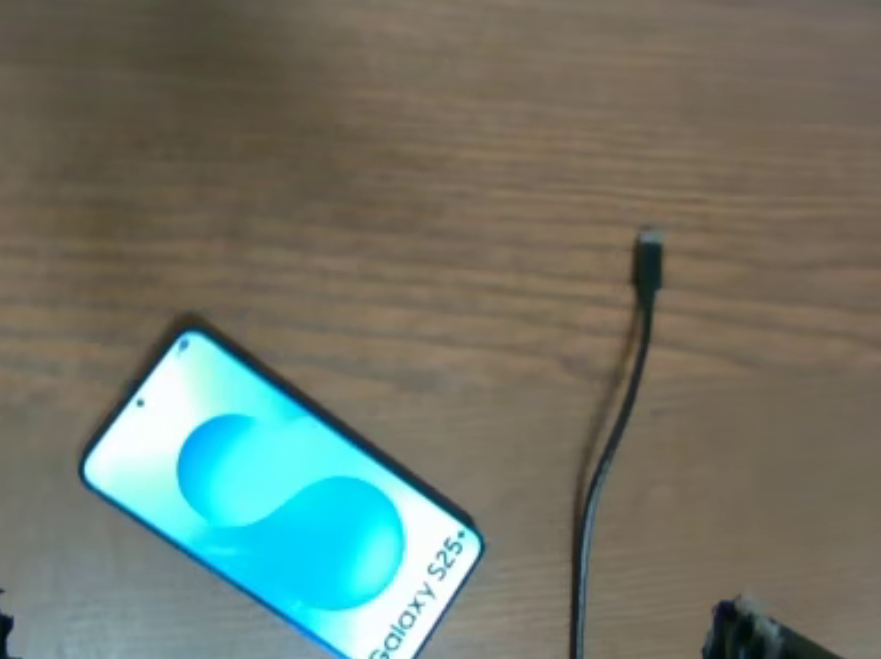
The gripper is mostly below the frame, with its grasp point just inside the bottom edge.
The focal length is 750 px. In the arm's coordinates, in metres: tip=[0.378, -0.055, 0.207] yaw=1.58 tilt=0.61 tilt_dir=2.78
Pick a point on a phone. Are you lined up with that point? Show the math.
Phone: pixel (223, 458)
Where the gripper would land if lowered straight down: (228, 527)
Gap right in the image ≈ -0.003 m
Gap up in the image ≈ 0.027 m
Image right, in the arm's axes = (cos(yaw), sin(yaw)) = (cos(1.58), sin(1.58)) = (-0.009, 1.000)
Image up, in the arm's axes = (-sin(yaw), cos(yaw)) = (-1.000, -0.009)
Move = gap right × image right + gap up × image up = -0.003 × (-0.009, 1.000) + 0.027 × (-1.000, -0.009) = (-0.027, -0.003) m
Goal = tip + move = (0.378, -0.055) + (-0.027, -0.003) = (0.351, -0.058) m
Length of the move = √((-0.027)² + (-0.003)²) = 0.027 m
Lined up (within 0.02 m)? 0.027 ≥ 0.02, so no
